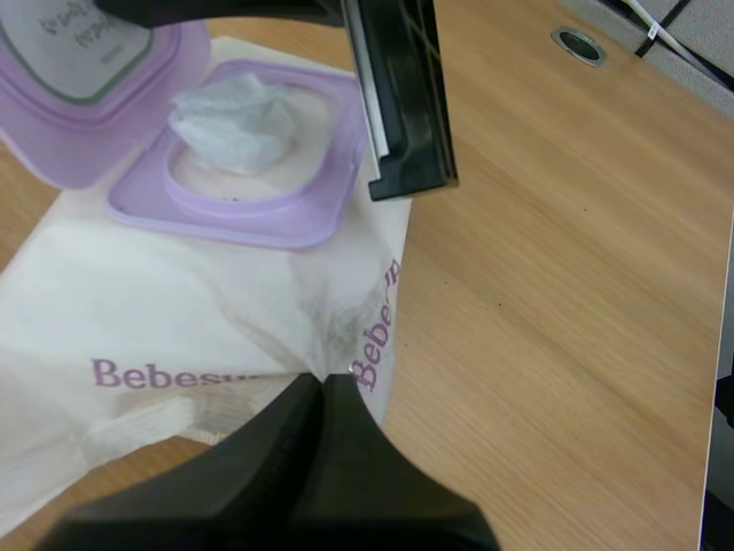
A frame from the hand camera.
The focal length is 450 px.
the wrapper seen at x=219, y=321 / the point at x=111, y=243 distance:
1.5 inches.
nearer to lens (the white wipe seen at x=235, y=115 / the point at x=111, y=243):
The point at x=111, y=243.
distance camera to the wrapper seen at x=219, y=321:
4.9 inches.
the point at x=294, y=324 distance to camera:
5.1 inches.
